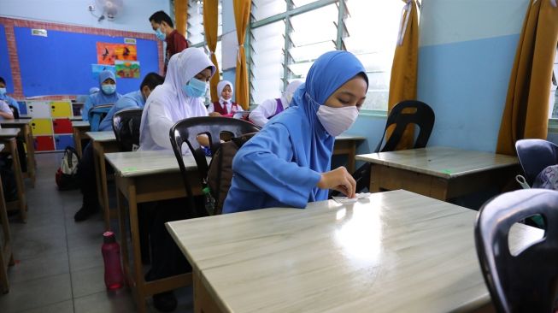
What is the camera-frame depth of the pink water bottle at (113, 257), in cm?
178.9
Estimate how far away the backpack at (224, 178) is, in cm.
126.2
